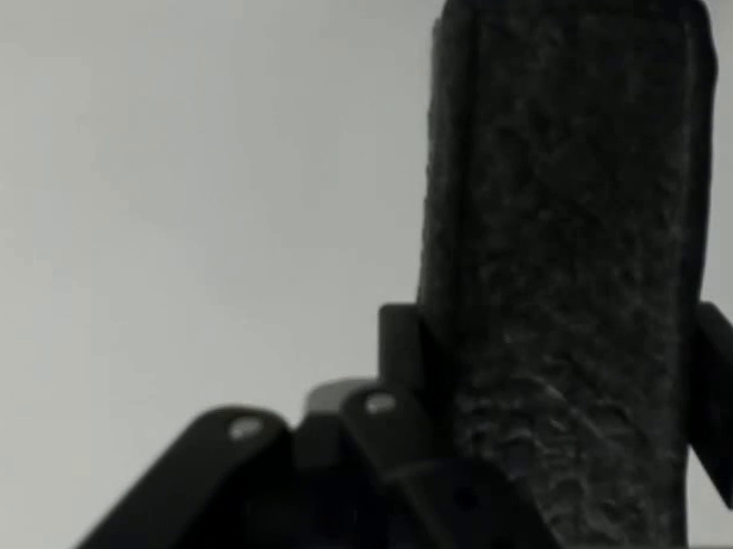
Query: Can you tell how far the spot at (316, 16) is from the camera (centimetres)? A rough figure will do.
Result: 30 cm
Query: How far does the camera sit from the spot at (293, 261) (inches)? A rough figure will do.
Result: 13 in
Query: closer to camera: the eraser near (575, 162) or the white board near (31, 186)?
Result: the eraser
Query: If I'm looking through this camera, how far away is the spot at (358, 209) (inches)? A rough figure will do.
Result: 13 in
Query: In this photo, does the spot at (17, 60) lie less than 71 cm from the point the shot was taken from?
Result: yep
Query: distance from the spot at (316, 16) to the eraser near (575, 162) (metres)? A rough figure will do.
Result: 0.18 m
